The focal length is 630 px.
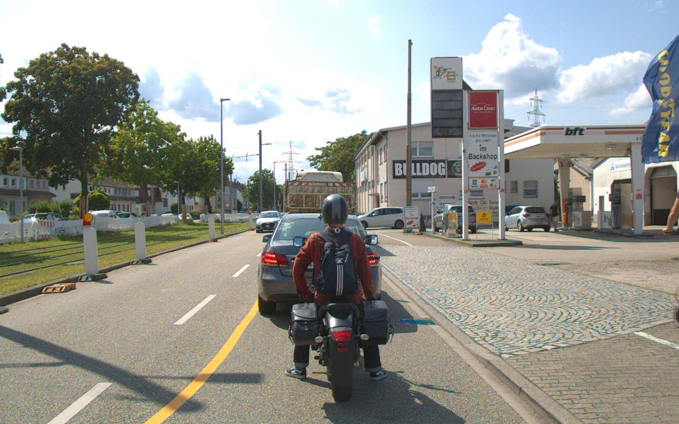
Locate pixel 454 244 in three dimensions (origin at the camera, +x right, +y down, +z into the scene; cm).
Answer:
(445, 122, 2442)

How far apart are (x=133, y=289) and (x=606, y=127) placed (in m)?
24.2

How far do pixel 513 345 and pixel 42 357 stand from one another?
5167 millimetres

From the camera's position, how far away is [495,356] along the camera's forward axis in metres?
6.39

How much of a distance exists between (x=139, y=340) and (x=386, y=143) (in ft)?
145

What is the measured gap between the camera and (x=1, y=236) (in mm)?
29526

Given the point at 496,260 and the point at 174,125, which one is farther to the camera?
the point at 174,125

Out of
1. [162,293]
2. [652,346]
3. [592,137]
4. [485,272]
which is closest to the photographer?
[652,346]

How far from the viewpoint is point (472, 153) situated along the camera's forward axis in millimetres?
26338

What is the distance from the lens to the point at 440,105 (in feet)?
86.1

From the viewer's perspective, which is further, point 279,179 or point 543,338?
point 279,179

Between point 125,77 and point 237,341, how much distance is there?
37055 millimetres

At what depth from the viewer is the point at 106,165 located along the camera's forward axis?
46487mm

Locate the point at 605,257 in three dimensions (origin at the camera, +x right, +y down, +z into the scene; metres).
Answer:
(7.72, 1.26, 18.24)

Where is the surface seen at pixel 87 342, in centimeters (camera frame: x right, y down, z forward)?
(-301, 149, 747)

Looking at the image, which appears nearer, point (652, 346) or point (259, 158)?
point (652, 346)

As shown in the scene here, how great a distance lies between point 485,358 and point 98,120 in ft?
124

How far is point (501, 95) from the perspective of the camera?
26279 mm

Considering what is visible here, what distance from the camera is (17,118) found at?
129ft

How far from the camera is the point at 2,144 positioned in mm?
40531

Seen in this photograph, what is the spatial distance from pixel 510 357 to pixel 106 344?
458 centimetres

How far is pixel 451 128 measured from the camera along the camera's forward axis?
26.3m

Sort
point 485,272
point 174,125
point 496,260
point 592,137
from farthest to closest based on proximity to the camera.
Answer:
point 174,125
point 592,137
point 496,260
point 485,272
